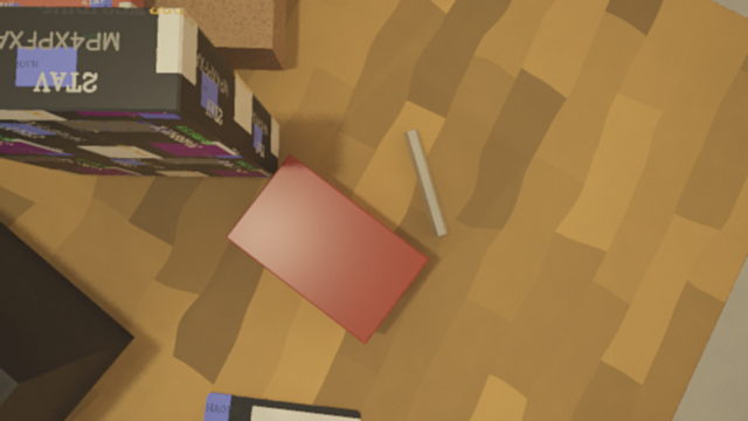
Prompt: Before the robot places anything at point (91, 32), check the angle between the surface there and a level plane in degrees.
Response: 0

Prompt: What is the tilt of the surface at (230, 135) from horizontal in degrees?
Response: 90

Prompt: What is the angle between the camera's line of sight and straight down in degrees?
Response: 3

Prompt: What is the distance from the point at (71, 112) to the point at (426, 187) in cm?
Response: 18.3

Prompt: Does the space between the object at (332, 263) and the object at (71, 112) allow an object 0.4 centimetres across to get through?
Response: Yes

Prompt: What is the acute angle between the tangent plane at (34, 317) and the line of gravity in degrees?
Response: 0

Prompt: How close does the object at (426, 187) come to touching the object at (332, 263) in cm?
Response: 1.3

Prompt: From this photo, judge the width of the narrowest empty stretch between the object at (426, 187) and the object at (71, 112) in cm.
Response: 7.1

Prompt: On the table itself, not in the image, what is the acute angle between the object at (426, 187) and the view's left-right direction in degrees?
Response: 74

